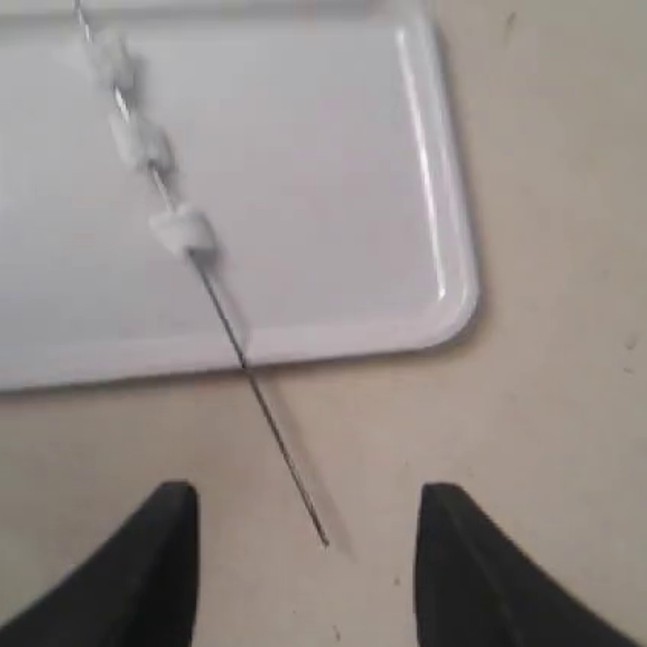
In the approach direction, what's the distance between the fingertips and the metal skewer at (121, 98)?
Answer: 29.5 centimetres
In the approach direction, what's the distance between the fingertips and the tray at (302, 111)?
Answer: 29.8 centimetres
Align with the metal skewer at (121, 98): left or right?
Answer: Left
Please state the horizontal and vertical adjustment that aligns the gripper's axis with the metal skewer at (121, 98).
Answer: 9.2 centimetres left, 5.1 centimetres up
